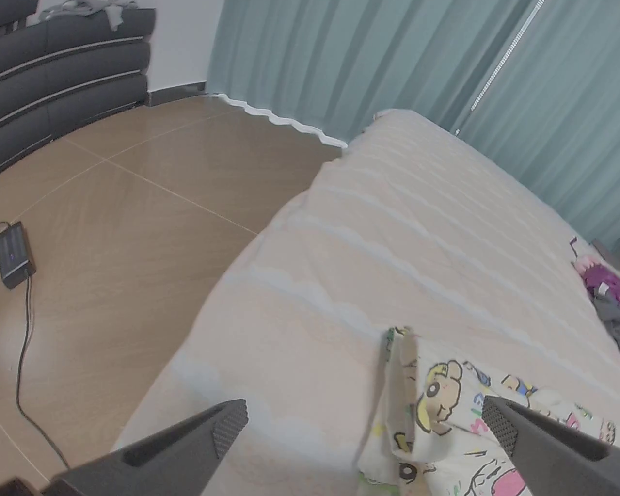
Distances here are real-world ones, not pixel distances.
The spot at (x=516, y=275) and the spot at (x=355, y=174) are 253 mm apart.
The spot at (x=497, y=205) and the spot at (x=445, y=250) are 343 mm apart.
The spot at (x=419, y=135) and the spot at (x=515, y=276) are 532 mm apart.
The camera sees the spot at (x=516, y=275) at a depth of 259 mm.
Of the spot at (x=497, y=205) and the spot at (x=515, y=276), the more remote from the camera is the spot at (x=497, y=205).
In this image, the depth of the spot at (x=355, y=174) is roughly 317 mm.
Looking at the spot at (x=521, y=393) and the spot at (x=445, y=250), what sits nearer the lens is the spot at (x=521, y=393).
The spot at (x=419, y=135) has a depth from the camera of 647 mm.
